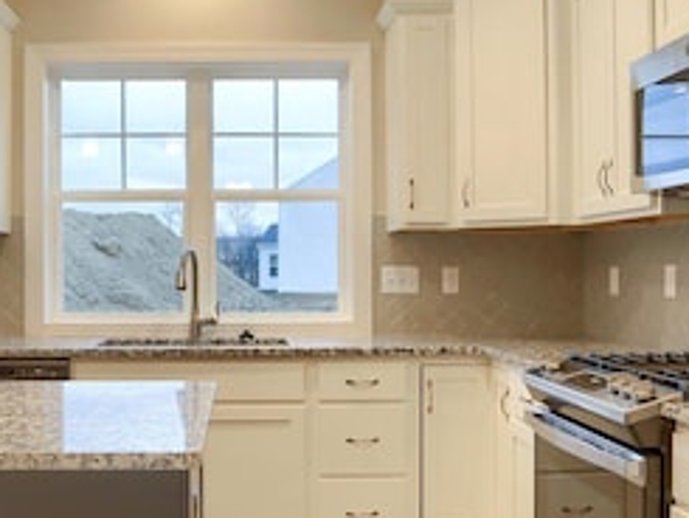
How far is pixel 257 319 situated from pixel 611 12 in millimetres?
1917

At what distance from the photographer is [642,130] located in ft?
9.38

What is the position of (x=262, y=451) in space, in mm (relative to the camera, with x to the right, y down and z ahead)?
(-310, 716, 3458)

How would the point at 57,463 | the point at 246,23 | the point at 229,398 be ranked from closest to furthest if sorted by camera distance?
the point at 57,463 < the point at 229,398 < the point at 246,23

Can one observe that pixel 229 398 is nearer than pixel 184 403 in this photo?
No

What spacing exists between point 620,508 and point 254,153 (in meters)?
2.48

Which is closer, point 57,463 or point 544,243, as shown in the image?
point 57,463

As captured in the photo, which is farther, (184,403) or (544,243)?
(544,243)

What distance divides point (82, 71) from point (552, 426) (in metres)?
2.65

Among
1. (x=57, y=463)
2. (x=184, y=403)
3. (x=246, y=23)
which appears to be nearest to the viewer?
(x=57, y=463)

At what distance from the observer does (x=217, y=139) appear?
420cm

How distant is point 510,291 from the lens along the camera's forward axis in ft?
13.7

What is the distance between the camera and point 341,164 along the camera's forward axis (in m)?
4.25

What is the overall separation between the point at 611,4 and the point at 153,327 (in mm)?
2246

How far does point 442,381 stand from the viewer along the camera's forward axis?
3532mm

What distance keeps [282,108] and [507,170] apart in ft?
3.71

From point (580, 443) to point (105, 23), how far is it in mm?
2749

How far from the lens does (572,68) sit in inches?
138

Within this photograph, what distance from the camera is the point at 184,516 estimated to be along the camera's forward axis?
1697 millimetres

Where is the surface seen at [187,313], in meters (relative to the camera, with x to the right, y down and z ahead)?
(-0.71, 0.25, 4.14)

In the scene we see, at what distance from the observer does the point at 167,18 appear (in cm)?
406

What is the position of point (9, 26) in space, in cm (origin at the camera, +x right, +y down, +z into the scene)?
(-142, -98, 391)

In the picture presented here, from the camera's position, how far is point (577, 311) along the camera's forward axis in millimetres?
4200
